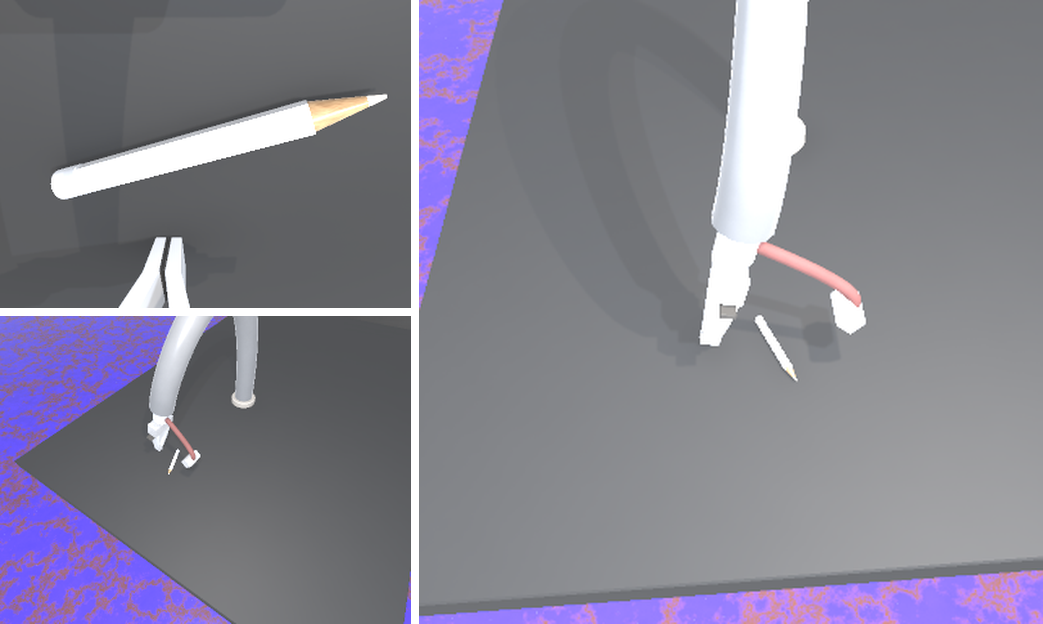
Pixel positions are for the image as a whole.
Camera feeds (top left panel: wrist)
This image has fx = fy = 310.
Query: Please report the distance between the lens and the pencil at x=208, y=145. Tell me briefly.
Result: 8.3 centimeters from the camera.
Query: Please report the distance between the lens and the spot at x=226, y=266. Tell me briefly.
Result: 17.3 centimeters from the camera.
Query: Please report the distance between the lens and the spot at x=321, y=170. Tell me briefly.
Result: 10.5 centimeters from the camera.
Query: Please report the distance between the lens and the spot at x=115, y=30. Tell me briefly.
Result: 6.7 centimeters from the camera.
